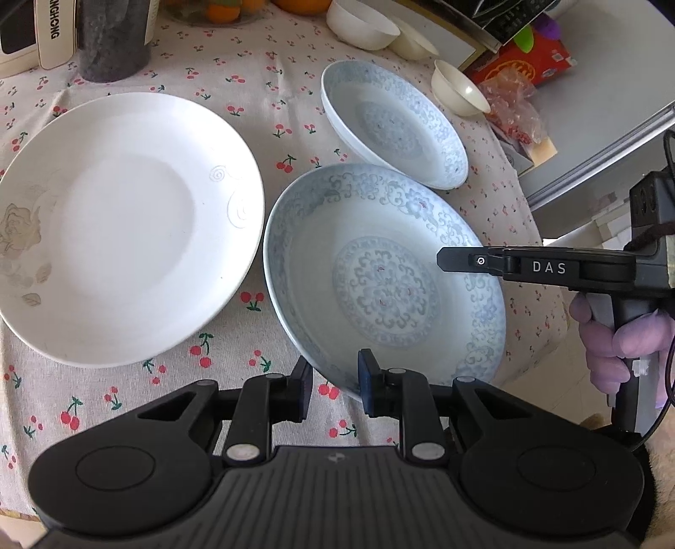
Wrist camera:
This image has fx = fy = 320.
What's the distance from my viewpoint to the red box at (523, 58)? Measure in cm.
54.7
Find the depth of the cherry-print tablecloth at (291, 126). Measure in cm.
23.2
Checking: how far is the plastic bag at (514, 110) from my camera right now? Measure in cm.
61.4
What depth does the camera see the blue-patterned plate at (379, 275) at? Measure in cm.
20.5
Which is closer to where the photo was taken from, the surface at (516, 360) or the plain white plate at (126, 223)?
plain white plate at (126, 223)
What's the depth of the surface at (519, 304) in this frame? Measure in cm.
30.4
